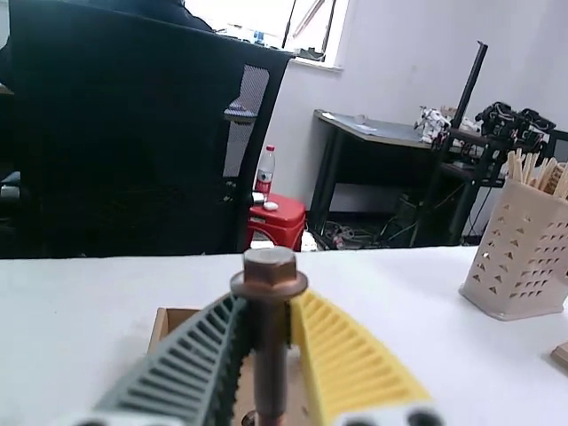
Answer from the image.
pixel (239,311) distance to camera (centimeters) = 11.3
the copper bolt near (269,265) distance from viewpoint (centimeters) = 11.6
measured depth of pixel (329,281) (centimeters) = 55.4
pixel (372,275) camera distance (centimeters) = 59.7
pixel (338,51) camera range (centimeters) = 238.4
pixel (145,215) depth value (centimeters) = 82.6
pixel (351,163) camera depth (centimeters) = 245.5
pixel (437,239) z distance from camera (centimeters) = 226.0
